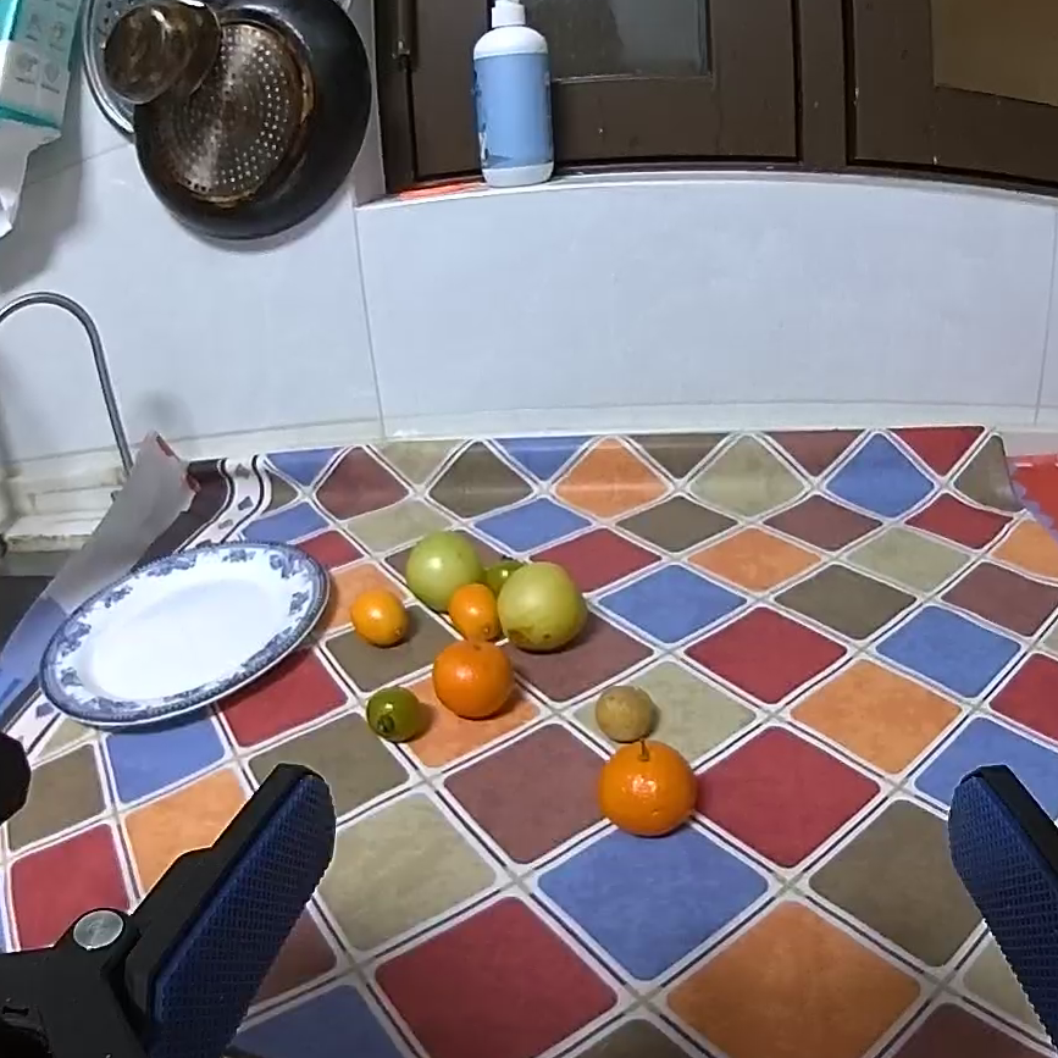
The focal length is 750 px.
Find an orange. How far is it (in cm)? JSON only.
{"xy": [646, 787], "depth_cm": 29.4}
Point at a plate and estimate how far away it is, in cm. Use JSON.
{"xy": [199, 622], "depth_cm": 45.2}
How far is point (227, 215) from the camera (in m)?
0.506
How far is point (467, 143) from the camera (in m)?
0.574
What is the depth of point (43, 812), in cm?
29.1
